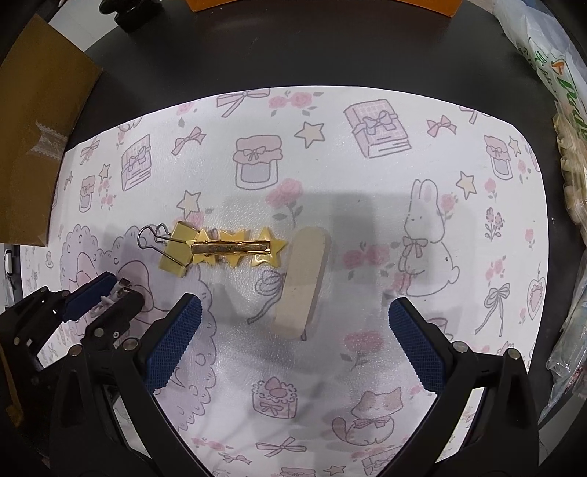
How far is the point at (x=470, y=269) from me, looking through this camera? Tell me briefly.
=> It's about 12.4 centimeters away.
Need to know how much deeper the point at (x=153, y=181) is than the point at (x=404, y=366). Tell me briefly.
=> By about 2.5 centimeters.
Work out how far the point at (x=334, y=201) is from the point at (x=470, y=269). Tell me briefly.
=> ~10.9 centimeters
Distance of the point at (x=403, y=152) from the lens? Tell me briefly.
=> I'd estimate 13.3 centimeters.
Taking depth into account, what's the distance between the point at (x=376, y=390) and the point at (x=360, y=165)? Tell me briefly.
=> They're about 15.3 centimeters apart.
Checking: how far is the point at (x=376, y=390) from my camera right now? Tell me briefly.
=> Maybe 12.7 centimeters.
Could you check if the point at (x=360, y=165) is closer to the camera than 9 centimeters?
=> no
